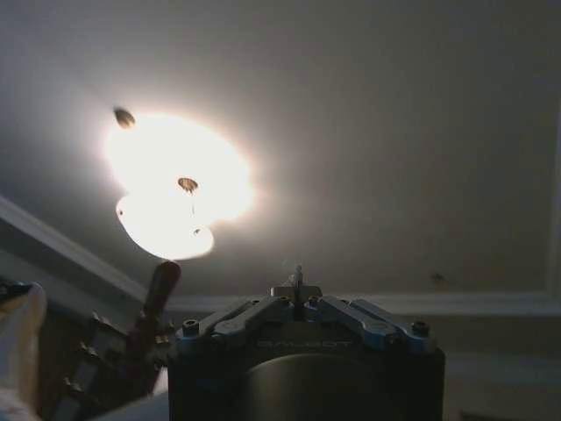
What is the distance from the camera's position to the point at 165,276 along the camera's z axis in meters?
1.056

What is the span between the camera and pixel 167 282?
1059 mm

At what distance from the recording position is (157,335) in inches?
40.92

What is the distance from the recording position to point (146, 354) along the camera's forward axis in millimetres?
1008

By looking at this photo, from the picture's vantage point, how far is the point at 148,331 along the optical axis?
3.376 feet
